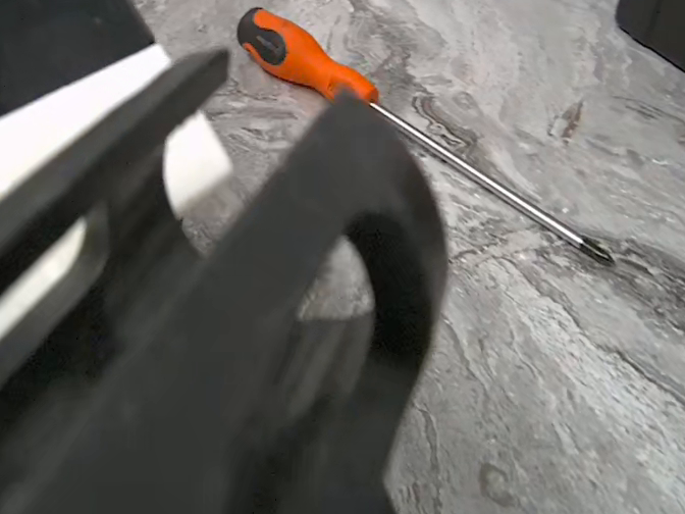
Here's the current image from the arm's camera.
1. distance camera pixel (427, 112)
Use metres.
0.437 m
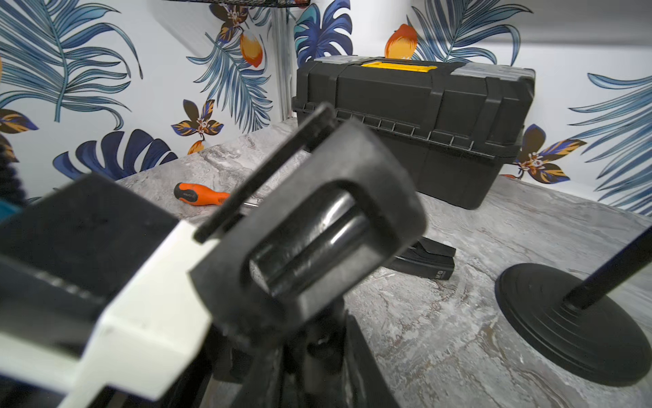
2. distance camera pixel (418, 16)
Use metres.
0.490 m
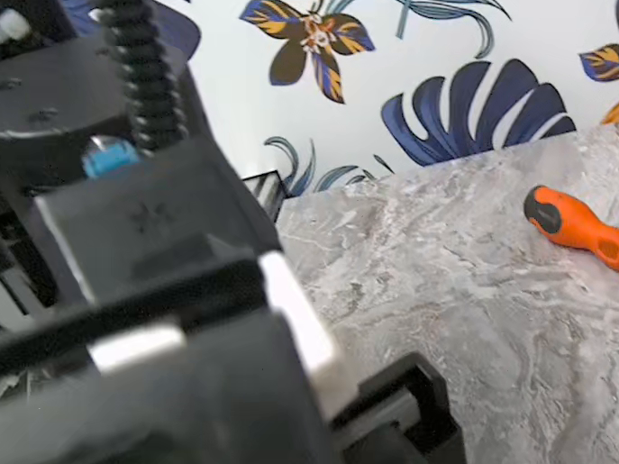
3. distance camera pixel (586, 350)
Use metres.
0.327 m
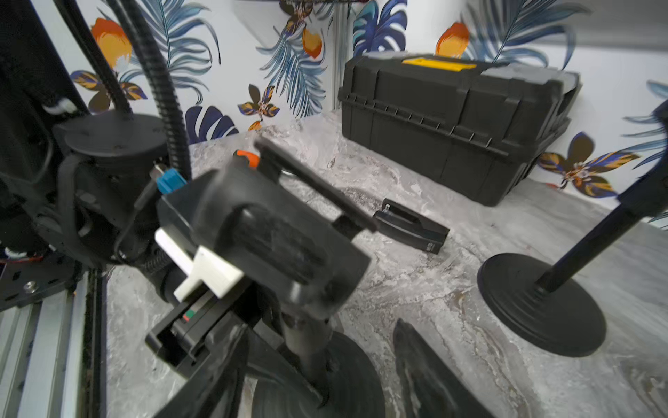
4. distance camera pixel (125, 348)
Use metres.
0.238 m
